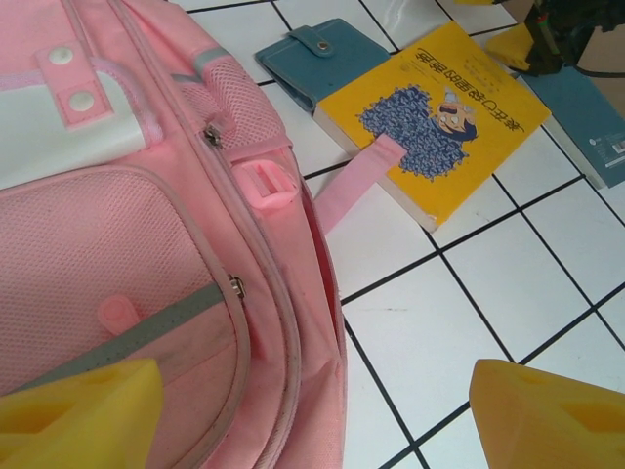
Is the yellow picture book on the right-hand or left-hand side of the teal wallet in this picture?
right
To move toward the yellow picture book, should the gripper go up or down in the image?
up
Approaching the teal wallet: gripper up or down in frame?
up
